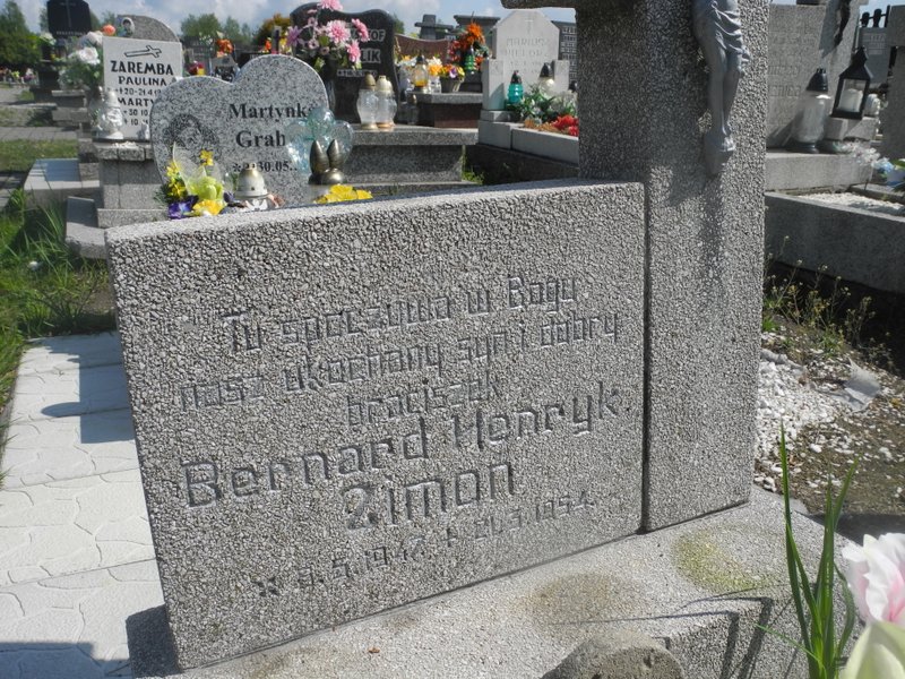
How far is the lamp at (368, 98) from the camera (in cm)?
478.4
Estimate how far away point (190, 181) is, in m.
2.350
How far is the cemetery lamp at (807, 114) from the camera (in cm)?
332.8
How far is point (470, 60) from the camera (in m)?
7.147
